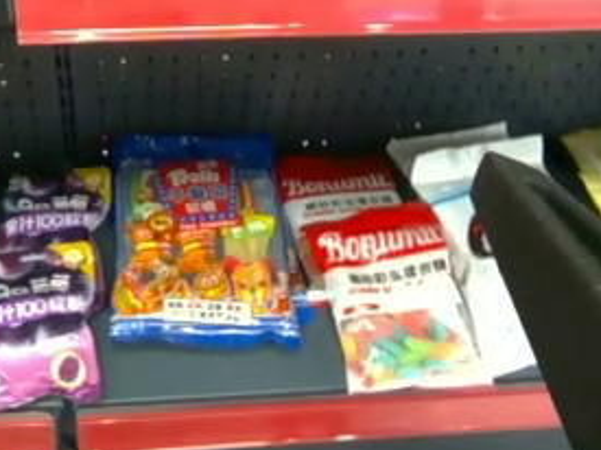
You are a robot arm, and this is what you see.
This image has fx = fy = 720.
Comparing the surface at (320, 105) and the surface at (381, 27), the smaller distance from the camera belongs to the surface at (381, 27).
Comparing the surface at (366, 79) and the surface at (22, 280), the smaller distance from the camera belongs to the surface at (22, 280).
From where the picture was taken, the surface at (221, 215) is about 659mm away.
The distance between the camera and the surface at (57, 239) comes out to 631mm.
The z-distance from the camera to the surface at (221, 400) is 580mm.
distance from the surface at (366, 79) to the surface at (221, 400) is roughly 359mm
